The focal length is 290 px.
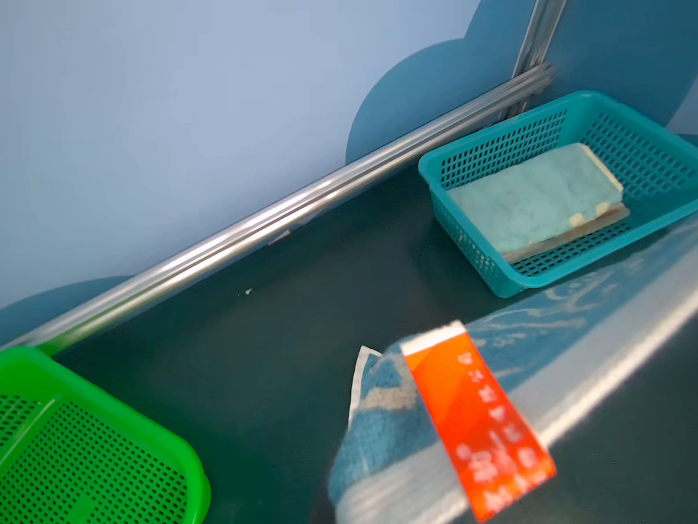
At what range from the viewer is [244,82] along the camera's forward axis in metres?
0.372

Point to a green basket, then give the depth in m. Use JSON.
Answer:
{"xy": [69, 453], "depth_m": 0.369}

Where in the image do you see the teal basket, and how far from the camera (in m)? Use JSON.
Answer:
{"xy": [518, 283], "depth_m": 0.354}

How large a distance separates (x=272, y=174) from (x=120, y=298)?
0.928 feet

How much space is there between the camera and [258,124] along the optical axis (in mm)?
416

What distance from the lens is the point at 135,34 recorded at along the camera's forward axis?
0.965 ft

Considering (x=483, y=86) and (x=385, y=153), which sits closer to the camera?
(x=385, y=153)

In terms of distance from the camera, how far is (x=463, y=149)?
1.589 feet

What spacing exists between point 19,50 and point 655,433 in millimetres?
754

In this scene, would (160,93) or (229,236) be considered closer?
(160,93)

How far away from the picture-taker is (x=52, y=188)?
339 millimetres

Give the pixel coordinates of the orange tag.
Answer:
(477, 417)

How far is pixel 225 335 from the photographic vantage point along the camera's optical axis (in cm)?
45.2

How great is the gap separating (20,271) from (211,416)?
30.5 centimetres

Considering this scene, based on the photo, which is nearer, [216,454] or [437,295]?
[216,454]

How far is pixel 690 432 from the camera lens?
0.341m

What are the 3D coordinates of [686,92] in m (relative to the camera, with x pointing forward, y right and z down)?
(0.420, 0.467, -0.219)

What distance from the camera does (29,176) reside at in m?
0.321

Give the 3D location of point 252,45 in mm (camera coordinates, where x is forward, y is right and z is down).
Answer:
(351, -111, -232)

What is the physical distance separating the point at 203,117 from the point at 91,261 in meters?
0.256
